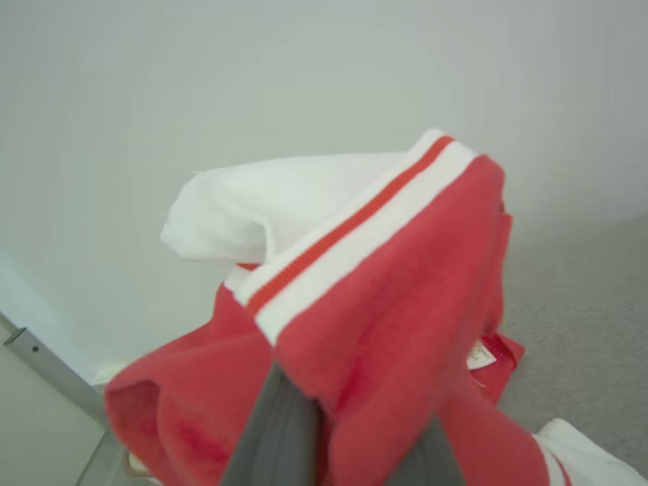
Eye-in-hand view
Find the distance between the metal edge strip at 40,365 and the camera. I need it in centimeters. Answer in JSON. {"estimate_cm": 55.4}
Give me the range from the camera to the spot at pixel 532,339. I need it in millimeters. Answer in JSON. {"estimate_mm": 223}
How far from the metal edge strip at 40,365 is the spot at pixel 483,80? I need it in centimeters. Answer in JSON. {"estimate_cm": 81.0}
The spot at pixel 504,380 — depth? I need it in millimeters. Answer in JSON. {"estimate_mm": 206}
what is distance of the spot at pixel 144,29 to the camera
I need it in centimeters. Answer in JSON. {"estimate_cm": 36.7}
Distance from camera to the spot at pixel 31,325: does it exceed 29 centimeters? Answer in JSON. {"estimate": true}
